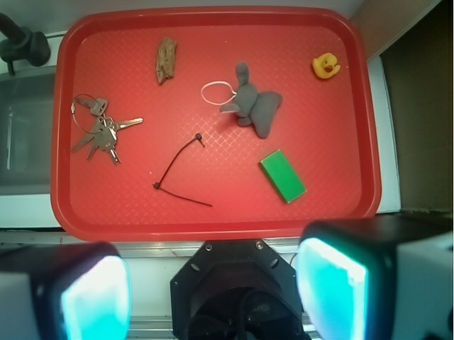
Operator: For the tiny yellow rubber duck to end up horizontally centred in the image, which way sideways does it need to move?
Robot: left
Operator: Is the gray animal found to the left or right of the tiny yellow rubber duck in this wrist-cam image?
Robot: left
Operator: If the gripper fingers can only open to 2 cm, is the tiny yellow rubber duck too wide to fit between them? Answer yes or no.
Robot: yes
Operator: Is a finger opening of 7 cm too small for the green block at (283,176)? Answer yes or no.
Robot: no
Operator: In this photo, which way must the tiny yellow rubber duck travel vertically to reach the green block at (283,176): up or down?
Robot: down
